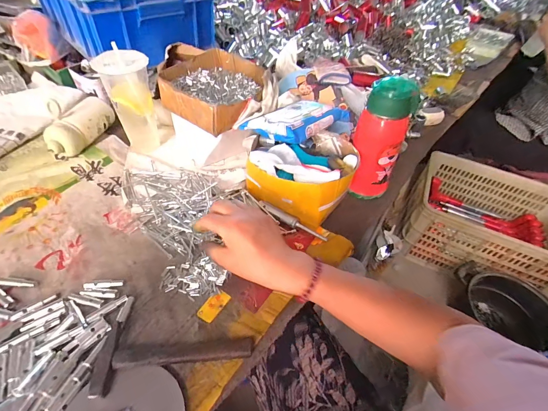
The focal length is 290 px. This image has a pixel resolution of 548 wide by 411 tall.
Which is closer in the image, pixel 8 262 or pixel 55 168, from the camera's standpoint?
pixel 8 262

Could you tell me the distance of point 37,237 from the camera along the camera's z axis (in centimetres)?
46.0

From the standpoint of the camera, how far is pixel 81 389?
320 mm

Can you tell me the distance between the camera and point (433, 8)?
43.44 inches

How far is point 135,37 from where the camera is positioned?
61.6cm

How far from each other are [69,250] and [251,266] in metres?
0.304

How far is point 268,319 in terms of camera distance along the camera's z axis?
1.271 ft

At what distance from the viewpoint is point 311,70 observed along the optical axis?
630mm

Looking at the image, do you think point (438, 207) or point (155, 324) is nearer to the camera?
point (155, 324)

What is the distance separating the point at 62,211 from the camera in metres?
0.498

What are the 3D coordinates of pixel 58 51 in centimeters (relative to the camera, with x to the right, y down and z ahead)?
(-52.9, -37.9, 71.1)

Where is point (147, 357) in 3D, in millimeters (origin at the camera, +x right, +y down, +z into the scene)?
(-145, 174, 333)

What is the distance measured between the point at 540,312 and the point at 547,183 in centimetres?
47.6

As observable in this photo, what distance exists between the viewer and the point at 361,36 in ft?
2.858

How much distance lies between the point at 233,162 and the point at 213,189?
9.5 centimetres

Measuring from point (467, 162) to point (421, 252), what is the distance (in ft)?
1.292

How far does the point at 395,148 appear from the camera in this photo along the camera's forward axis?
1.540 ft

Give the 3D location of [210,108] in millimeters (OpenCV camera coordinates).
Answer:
(-105, -162, 481)

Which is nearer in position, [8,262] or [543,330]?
[8,262]

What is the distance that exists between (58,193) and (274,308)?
44.4 centimetres

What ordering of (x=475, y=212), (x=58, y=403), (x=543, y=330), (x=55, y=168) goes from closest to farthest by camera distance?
1. (x=58, y=403)
2. (x=55, y=168)
3. (x=543, y=330)
4. (x=475, y=212)

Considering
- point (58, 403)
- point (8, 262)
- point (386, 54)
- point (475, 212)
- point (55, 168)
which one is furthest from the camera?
point (475, 212)

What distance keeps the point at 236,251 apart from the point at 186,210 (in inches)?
6.97
